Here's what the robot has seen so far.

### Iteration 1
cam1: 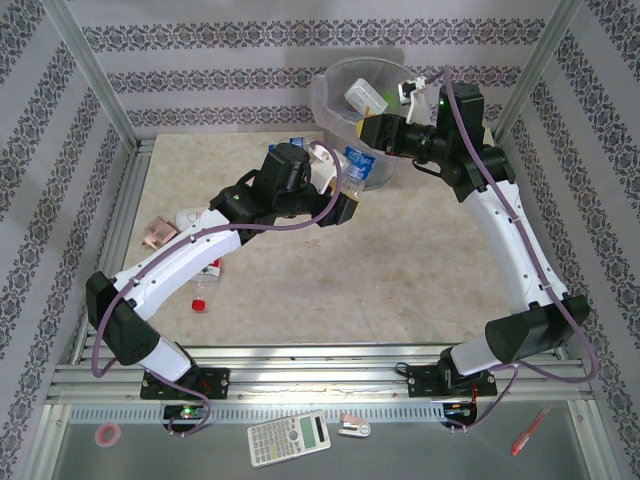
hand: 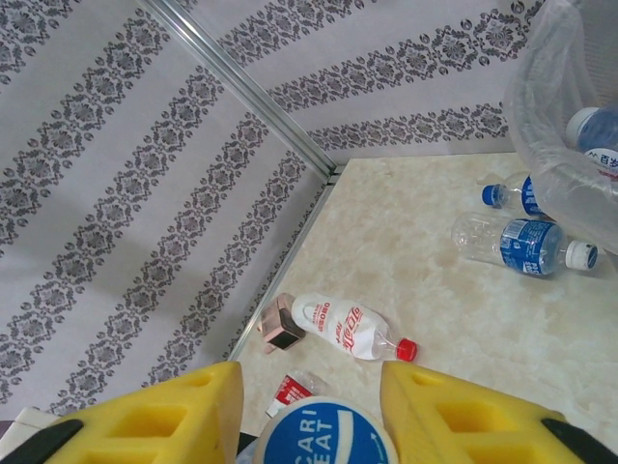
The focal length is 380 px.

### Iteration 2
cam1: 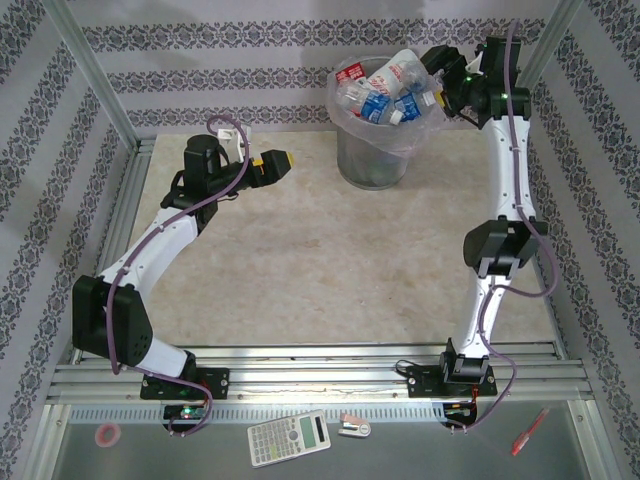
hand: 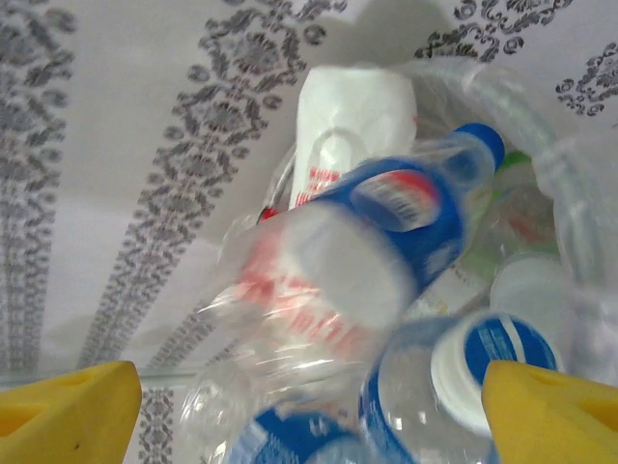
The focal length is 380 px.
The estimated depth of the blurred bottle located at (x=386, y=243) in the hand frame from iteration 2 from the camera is 152 mm.
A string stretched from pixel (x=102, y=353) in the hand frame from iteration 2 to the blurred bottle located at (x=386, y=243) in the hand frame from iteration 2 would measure 741 mm.
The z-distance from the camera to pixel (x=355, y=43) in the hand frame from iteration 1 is 566 mm.
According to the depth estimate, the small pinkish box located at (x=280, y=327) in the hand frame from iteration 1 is 660 mm from the camera.
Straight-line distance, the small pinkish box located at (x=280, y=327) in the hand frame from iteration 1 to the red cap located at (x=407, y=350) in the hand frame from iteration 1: 234 mm.
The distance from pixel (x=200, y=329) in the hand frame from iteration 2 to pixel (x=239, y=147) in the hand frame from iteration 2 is 466 mm.
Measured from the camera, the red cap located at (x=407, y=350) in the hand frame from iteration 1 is 514 mm away.
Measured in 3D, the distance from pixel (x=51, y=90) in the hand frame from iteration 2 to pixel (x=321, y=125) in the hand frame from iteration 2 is 183 mm.
